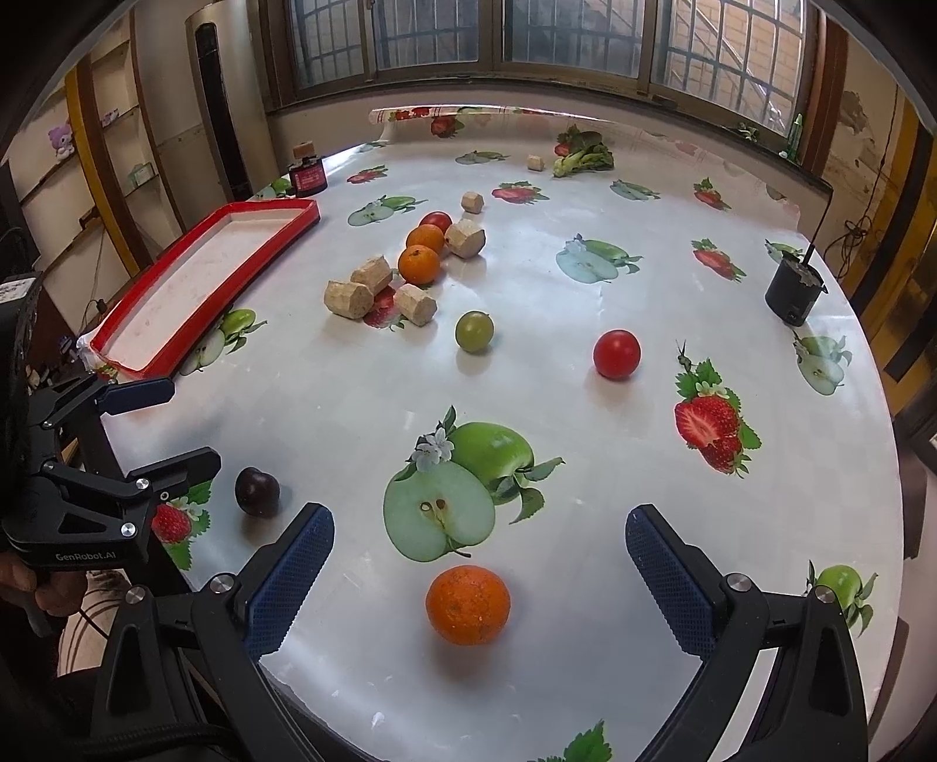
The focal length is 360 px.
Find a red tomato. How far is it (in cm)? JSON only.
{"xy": [616, 356], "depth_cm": 21.6}
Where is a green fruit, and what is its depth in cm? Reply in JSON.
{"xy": [440, 509], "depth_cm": 18.4}
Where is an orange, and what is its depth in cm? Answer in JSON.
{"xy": [467, 601], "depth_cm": 12.9}
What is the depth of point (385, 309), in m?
0.277
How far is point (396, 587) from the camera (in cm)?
15.9
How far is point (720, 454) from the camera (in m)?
0.196
